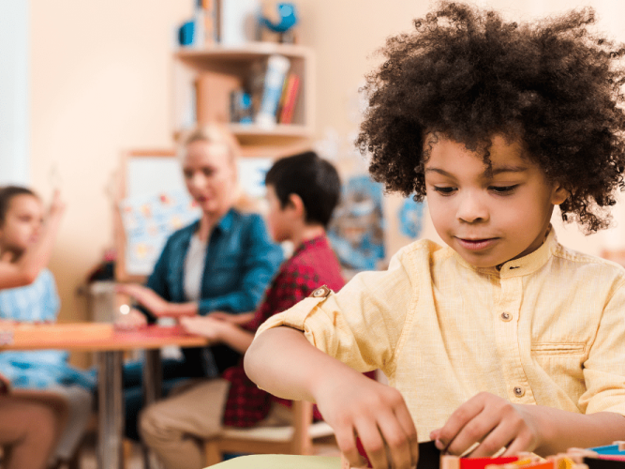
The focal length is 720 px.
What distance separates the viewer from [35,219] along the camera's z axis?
2.81 meters

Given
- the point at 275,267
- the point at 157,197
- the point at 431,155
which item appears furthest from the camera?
the point at 157,197

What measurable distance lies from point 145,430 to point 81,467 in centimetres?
108

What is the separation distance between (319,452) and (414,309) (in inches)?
49.6

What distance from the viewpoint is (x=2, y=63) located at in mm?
3854

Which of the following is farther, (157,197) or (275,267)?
(157,197)

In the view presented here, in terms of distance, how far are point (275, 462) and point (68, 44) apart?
12.5 ft

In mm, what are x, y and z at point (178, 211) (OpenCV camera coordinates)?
(-638, -109, 3384)

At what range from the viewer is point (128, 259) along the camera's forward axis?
3.30m

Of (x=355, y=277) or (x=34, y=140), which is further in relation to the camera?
(x=34, y=140)

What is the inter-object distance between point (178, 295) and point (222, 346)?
291 millimetres

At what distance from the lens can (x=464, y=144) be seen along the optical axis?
0.69 meters

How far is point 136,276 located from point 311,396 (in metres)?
2.86

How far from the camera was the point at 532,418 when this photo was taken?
0.53 m

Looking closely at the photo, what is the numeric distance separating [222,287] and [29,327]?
0.66 metres

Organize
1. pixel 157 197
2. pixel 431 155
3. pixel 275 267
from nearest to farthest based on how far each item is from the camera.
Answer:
pixel 431 155
pixel 275 267
pixel 157 197

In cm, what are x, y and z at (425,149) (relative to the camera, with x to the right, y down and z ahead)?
(12, -9, 74)

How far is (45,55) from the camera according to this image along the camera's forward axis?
390 centimetres

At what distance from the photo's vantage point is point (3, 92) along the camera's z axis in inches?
152

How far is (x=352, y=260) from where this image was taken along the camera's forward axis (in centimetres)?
348

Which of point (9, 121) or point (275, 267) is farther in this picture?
point (9, 121)

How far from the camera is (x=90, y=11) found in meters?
4.00

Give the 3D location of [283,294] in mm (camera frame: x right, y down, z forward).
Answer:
(-75, 153, 1843)
